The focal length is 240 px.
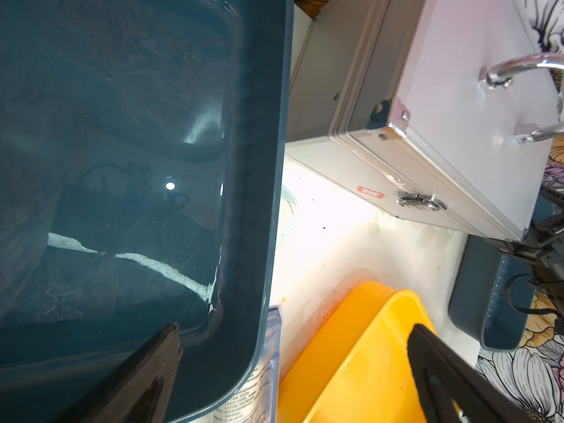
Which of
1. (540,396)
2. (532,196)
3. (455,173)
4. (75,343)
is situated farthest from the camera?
(540,396)

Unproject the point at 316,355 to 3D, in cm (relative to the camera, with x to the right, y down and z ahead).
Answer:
(4.4, 17.0, 30.3)

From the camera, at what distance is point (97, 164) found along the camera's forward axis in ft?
0.655

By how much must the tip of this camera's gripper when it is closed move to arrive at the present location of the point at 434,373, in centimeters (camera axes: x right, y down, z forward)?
(4.5, 0.3, -1.8)

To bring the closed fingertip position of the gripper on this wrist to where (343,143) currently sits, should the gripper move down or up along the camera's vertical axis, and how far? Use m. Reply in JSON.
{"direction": "up", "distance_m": 0.095}

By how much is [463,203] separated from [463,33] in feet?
0.390

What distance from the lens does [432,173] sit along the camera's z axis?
6.42 inches

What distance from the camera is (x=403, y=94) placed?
12.8cm

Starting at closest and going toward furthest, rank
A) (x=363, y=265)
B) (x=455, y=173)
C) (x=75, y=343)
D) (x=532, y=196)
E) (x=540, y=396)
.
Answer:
(x=455, y=173) < (x=75, y=343) < (x=532, y=196) < (x=363, y=265) < (x=540, y=396)

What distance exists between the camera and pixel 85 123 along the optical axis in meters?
0.193

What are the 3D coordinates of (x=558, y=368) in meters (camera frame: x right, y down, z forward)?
(0.665, 0.353, 0.538)

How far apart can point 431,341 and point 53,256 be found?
257 millimetres

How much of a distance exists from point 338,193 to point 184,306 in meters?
0.220

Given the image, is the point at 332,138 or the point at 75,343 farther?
the point at 75,343

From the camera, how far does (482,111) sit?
16.7 centimetres

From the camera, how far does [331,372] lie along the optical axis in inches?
10.72

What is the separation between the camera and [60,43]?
0.179 metres

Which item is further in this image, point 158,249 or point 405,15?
point 158,249

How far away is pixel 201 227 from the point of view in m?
0.243

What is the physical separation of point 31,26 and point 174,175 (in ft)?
0.417

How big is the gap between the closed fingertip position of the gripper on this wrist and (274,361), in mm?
228

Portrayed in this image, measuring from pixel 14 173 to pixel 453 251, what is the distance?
62.9 centimetres

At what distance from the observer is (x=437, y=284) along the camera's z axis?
1.525 ft

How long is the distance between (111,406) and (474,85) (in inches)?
9.54

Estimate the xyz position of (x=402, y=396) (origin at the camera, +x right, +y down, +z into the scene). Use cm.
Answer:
(23.6, 33.7, 45.7)

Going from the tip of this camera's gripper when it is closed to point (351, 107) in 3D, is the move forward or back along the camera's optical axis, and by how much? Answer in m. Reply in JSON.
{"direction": "forward", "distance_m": 0.060}

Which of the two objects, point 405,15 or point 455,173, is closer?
point 405,15
